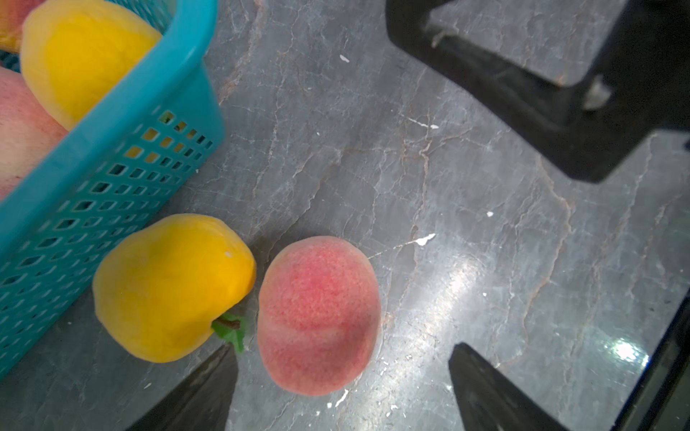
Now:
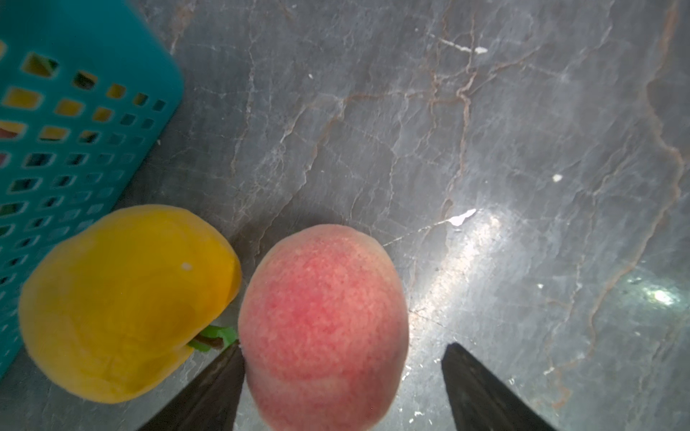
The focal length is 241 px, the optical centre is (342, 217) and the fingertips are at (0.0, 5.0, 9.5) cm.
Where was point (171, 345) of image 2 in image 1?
[209, 315]
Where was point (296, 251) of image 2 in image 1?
[309, 247]
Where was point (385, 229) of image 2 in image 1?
[369, 246]
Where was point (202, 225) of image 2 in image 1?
[232, 232]
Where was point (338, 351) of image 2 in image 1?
[340, 308]
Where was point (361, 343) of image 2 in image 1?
[354, 305]
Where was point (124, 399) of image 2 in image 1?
[167, 359]
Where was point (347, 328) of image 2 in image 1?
[346, 293]
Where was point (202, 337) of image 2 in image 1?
[224, 320]
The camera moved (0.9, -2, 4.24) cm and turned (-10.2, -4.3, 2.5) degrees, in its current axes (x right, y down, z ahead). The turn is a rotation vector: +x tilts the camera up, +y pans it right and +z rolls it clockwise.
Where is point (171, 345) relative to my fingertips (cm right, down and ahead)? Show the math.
Same point in image 1: (209, 315)
Lens distortion: small
With the camera's turn undone = (209, 315) rotated by (10.2, 4.3, -2.5) degrees = (241, 270)
Shift in y = 270 - 345 = -75 px
Pixels from centre = 270 - 217 = 53 px
Depth = (focal length * move down - pixels from centre * move ahead) / shift = (241 * (-2) - 53 * 4.24) / (-75) = (-482 - 224.72) / (-75) = -706.72 / (-75) = 9.4 cm
Right of the camera: about -6.7 cm
Down from the camera: about 4.7 cm
Offset = (right, down, depth) - fingertips = (-6.7, 4.7, 9.4) - (0.0, 5.0, 9.5) = (-6.7, -0.3, -0.1) cm
Between the fingers? no
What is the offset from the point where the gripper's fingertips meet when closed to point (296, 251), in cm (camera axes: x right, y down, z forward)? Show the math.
Same point in image 1: (309, 247)
Lens distortion: small
With the camera's turn undone = (309, 247) rotated by (10.2, 4.3, -2.5) degrees = (328, 205)
Shift in y = 205 - 251 = -46 px
Pixels from centre = 205 - 217 = -12 px
Depth = (focal length * move down - pixels from centre * move ahead) / shift = (241 * (-2) - (-12) * 4.24) / (-46) = (-482 - (-50.88)) / (-46) = -431.12 / (-46) = 9.4 cm
Right of the camera = (x - centre x) * depth / focal length = (296 - 342) * 9.4 / 241 = -1.8 cm
Down from the camera = (y - centre y) * depth / focal length = (251 - 217) * 9.4 / 241 = 1.3 cm
Offset = (right, down, depth) - fingertips = (-1.8, 1.3, 9.4) - (0.0, 5.0, 9.5) = (-1.8, -3.7, -0.1) cm
Between the fingers? no
